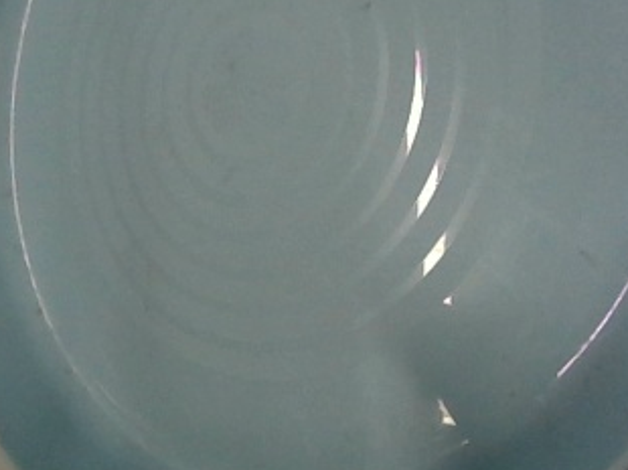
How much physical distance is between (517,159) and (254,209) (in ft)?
0.174

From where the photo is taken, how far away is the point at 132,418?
170 mm

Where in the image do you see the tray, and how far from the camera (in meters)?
(375, 130), 0.142 meters

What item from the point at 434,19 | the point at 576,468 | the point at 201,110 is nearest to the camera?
the point at 576,468

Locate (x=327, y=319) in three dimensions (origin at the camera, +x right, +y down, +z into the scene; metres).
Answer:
(0.002, 0.015, 0.145)

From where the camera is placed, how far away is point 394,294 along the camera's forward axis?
0.137 metres

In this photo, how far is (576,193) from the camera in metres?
0.120

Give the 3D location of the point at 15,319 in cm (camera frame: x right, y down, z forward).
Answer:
(-7.0, 2.0, 18.7)

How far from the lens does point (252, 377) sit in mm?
154

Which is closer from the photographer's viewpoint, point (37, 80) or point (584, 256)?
point (584, 256)

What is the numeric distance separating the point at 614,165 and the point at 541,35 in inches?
0.90

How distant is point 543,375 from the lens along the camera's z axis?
122 millimetres

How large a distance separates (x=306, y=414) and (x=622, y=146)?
0.069 metres

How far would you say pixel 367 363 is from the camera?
0.139m

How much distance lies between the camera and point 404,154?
13.7 cm

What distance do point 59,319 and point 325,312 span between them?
0.073 metres

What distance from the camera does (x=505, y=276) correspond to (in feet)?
0.413
